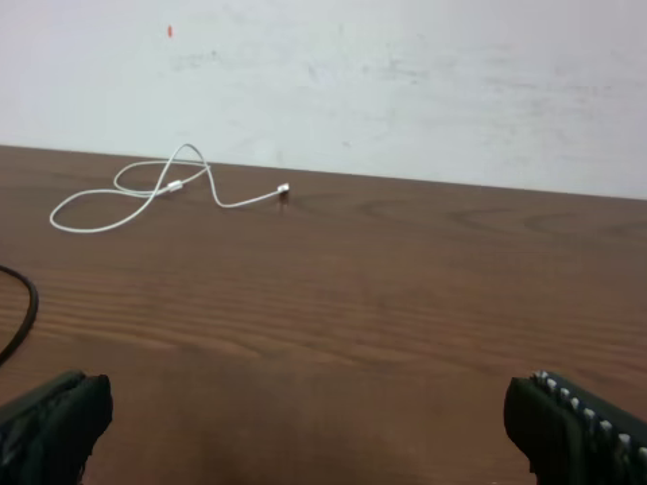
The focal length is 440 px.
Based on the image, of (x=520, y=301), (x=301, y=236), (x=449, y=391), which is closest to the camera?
(x=449, y=391)

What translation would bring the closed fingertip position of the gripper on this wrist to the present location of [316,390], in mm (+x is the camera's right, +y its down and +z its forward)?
(-2, 67, 203)

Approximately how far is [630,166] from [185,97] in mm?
599

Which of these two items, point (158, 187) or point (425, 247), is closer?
point (425, 247)

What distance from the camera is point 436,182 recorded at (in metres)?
0.615

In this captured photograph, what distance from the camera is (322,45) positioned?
0.525 metres

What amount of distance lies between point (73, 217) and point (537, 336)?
0.463 m

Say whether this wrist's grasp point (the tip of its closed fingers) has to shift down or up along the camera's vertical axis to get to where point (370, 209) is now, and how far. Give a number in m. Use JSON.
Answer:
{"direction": "up", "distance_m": 0.074}

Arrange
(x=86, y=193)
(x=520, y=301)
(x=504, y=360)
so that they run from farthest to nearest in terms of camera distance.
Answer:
(x=86, y=193) → (x=520, y=301) → (x=504, y=360)

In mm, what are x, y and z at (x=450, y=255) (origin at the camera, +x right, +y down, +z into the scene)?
(132, 13, 459)

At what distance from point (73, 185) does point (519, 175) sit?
578mm

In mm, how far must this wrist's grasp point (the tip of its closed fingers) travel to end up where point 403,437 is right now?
207

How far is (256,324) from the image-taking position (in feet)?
1.137

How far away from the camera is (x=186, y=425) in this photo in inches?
10.50

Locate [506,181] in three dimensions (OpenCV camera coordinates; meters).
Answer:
(0.252, -0.085, 0.612)

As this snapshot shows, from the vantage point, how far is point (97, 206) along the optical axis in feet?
1.570

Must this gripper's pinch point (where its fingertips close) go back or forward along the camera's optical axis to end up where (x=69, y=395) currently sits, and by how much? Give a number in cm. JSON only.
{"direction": "back", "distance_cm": 1.7}

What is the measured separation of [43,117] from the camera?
22.75 inches

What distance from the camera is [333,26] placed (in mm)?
515

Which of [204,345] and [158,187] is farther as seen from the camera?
[158,187]

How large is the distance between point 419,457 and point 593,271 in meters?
0.309

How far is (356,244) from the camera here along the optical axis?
46.1 centimetres

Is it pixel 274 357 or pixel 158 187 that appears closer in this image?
pixel 274 357

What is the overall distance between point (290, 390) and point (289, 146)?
1.235 feet

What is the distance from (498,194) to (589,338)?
0.905ft

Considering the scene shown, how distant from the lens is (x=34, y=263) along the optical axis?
0.385 m

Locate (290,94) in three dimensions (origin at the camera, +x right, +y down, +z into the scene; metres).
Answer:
(-0.043, -0.188, 0.556)
